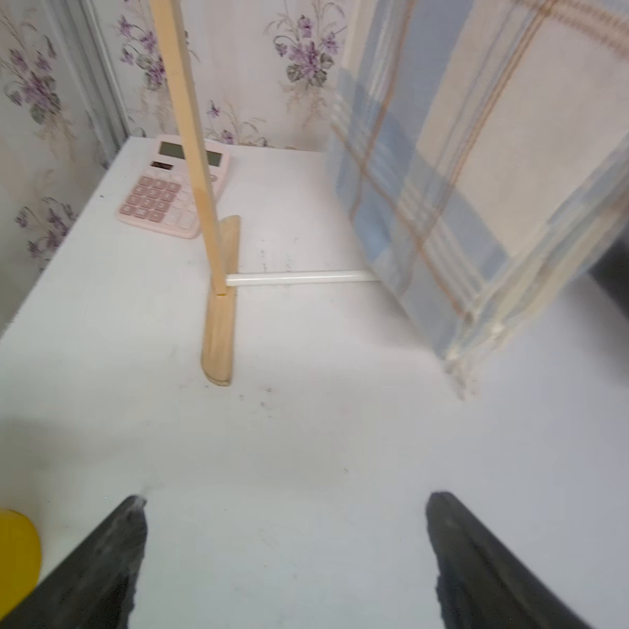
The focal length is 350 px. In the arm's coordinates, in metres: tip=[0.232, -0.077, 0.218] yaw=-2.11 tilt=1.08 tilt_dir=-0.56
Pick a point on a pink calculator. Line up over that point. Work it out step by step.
Pink calculator: pixel (159, 206)
Going straight down, the gripper lands at: (281, 549)
Offset right in the image ≈ -0.166 m
Offset up in the image ≈ 0.357 m
Image right, in the arm's axes = (cos(yaw), sin(yaw)) = (cos(-2.11), sin(-2.11)) = (-0.513, -0.858)
Image up, in the arm's axes = (-sin(yaw), cos(yaw)) = (0.858, -0.513)
Move = offset right * image right + offset up * image up = -0.166 * (-0.513, -0.858) + 0.357 * (0.858, -0.513) = (0.391, -0.041) m
New position = tip + move = (0.232, -0.077) + (0.391, -0.041) = (0.623, -0.118) m
Distance to move = sqrt(0.391^2 + (-0.041)^2) = 0.393 m
Lined up to begin with (within 0.02 m)? 0.393 >= 0.02, so no
